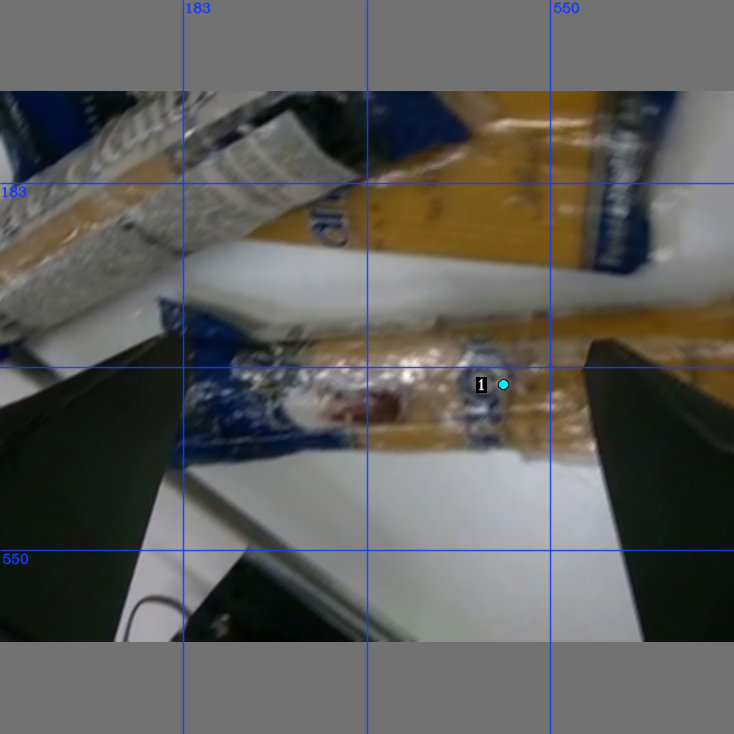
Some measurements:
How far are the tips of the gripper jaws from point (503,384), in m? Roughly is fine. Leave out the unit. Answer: 0.14
